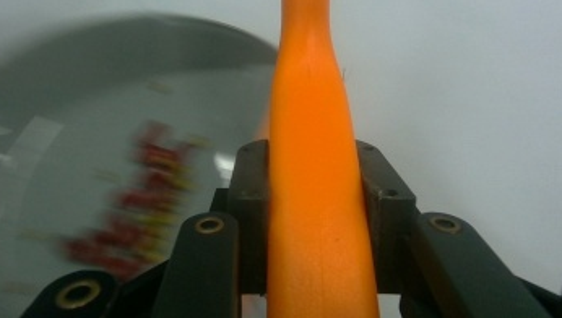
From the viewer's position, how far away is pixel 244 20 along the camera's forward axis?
222 mm

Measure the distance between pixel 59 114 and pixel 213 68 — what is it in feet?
0.294

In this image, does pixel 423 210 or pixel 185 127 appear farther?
pixel 185 127

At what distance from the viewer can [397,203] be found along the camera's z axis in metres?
0.076

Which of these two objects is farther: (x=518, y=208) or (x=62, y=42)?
(x=62, y=42)

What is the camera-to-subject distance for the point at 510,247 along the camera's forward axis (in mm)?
140

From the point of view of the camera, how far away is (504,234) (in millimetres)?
143

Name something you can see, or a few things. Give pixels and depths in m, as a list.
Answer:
- orange plastic scraper (315, 158): 0.088 m

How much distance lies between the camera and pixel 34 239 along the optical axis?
0.156 meters

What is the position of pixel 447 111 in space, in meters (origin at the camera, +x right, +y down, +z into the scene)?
(0.082, -0.024, 0.175)

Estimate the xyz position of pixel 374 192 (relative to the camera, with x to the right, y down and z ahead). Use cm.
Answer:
(2.0, 0.7, 7.8)

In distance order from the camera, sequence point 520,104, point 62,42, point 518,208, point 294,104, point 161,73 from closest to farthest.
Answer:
point 294,104
point 518,208
point 520,104
point 161,73
point 62,42

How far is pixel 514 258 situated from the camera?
0.138 meters

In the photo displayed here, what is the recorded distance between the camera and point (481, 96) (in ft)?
0.582

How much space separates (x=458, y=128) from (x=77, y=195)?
0.604 ft

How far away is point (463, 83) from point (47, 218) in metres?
0.214

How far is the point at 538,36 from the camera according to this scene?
195 mm

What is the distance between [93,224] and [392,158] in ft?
0.456
